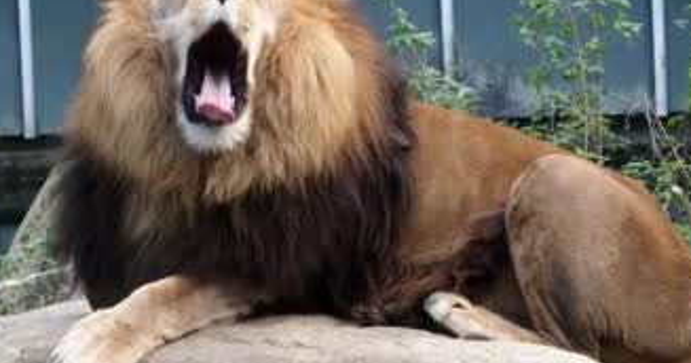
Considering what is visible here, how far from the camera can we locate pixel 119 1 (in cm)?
653

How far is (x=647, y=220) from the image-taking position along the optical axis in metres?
6.61

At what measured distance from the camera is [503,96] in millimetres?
16308

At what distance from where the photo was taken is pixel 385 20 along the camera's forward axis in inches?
622

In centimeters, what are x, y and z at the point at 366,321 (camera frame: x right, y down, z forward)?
(6, 40, 654)

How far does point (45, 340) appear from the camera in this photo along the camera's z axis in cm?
630

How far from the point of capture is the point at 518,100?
16280 mm

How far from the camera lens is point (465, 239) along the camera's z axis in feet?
22.1

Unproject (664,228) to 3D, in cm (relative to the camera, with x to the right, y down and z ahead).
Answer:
(93, 14, 670)

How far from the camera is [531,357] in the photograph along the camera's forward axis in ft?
19.1

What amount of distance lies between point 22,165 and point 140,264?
1031cm

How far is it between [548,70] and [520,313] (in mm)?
4531

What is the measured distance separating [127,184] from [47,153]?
33.4ft

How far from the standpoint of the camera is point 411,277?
670 centimetres

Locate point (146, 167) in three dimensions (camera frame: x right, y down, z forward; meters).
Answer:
(-0.55, -0.04, 6.36)

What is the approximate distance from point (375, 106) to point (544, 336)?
818 mm

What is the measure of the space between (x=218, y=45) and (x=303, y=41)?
0.85ft

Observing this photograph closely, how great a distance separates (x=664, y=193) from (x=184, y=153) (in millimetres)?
4419
